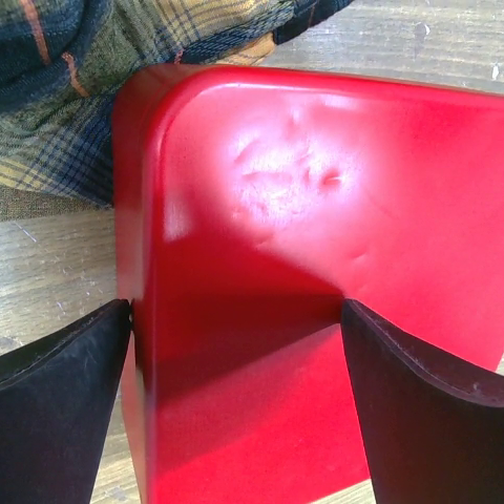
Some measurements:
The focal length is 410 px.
The side of the gripper that the plaid cloth seen at 17,78 is on is the left.
The camera's distance to the plaid cloth seen at 17,78 comes out to 0.090 meters.
